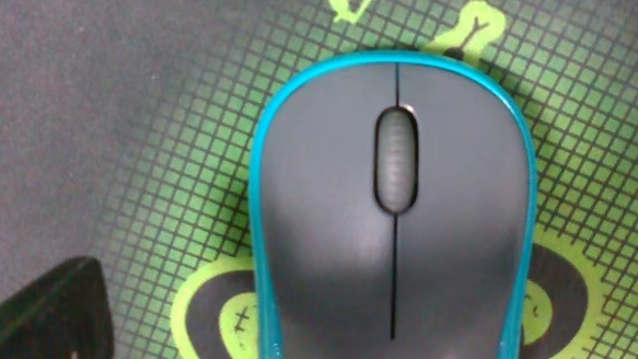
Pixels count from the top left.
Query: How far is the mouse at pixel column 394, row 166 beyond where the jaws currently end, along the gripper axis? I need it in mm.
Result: 11
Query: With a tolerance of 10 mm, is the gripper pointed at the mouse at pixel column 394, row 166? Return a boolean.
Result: False
